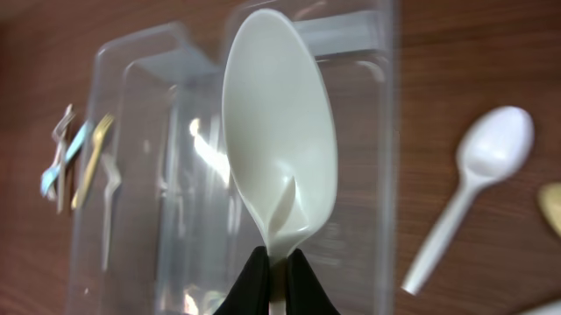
The z-distance from the camera to point column 114, row 108 is 44.3 cm.
From the lens, point column 330, row 241 is about 27.2 cm away.
Of point column 57, row 198 and point column 350, row 242, the one with the larger depth is point column 57, row 198.
In camera coordinates, point column 351, row 139 has a depth of 27.9 cm.
In this image, the depth of point column 557, row 171 is roughly 21.0 cm.
The vector from point column 557, row 171 to point column 351, row 139 has a length of 15.6 cm.
The distance from the camera to point column 230, row 215 is 32.4 cm.
